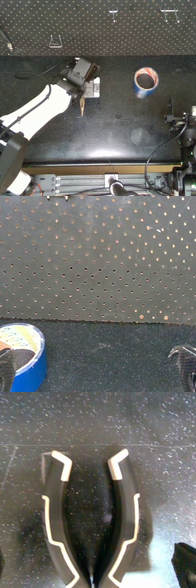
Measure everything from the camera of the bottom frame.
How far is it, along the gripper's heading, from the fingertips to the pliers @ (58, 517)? Approx. 1.0 cm.
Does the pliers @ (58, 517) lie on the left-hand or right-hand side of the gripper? Left, no doubt.
